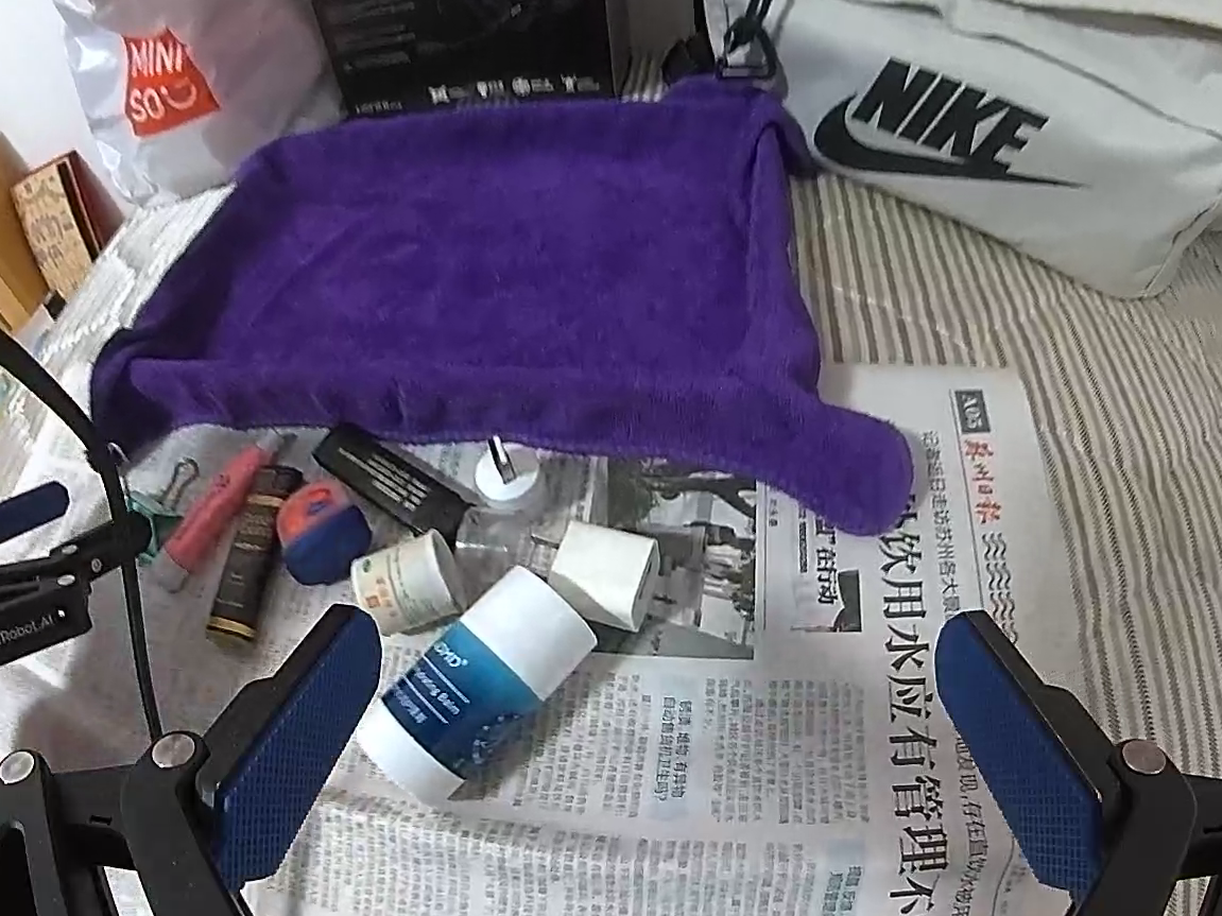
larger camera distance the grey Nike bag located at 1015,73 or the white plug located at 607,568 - The grey Nike bag
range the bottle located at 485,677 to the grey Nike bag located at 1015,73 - 12.7 inches
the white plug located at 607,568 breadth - 1.3 inches
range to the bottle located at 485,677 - 6.6 inches
